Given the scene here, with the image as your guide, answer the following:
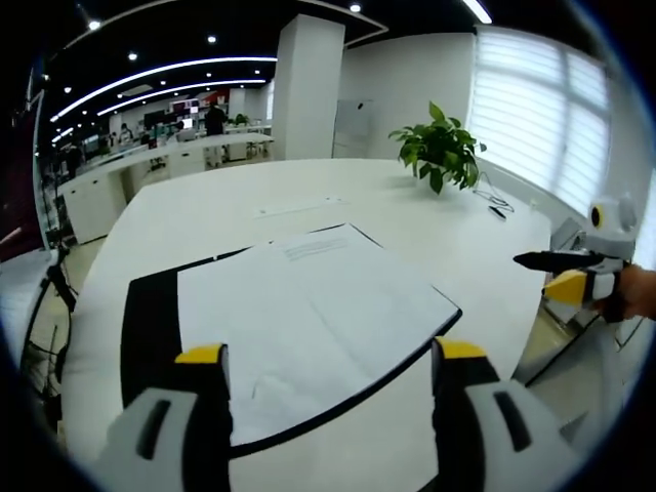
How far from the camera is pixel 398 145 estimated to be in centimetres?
268.5

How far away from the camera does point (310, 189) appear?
686mm

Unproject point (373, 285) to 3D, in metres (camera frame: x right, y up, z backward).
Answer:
(0.067, -0.061, -0.320)

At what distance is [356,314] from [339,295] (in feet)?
0.13

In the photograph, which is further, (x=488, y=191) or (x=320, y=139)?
(x=320, y=139)

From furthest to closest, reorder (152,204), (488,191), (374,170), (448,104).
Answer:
(448,104), (488,191), (374,170), (152,204)

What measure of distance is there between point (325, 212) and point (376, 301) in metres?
0.31

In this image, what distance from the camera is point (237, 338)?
0.23 m

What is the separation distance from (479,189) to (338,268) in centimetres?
129.6

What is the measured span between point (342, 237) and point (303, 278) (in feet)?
0.47

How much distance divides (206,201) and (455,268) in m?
0.68

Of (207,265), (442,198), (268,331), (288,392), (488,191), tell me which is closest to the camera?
(288,392)

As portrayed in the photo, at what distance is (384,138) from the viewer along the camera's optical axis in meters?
2.84

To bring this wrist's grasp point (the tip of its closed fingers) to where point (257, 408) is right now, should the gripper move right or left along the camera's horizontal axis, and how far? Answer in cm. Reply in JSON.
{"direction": "left", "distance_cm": 7.5}

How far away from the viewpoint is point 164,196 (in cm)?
59.5

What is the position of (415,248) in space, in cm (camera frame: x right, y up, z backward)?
(18.5, -0.7, -44.0)

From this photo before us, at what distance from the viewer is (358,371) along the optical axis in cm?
20.2

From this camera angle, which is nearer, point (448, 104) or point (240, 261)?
point (240, 261)

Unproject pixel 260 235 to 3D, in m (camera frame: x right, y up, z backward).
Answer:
(-0.142, 0.021, -0.429)

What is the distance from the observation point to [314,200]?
606 millimetres

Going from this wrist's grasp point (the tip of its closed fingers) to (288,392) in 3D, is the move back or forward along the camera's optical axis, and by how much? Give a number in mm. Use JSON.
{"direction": "forward", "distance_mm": 63}

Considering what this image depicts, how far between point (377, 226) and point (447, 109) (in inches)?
97.40

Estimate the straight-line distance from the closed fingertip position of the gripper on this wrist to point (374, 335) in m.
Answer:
0.15

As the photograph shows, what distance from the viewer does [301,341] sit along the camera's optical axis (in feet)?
0.76

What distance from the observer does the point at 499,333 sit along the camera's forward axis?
24.8 cm

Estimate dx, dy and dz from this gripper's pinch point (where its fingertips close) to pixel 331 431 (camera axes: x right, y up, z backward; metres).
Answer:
(-0.002, -0.121, -0.035)

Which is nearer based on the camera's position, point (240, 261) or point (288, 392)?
point (288, 392)
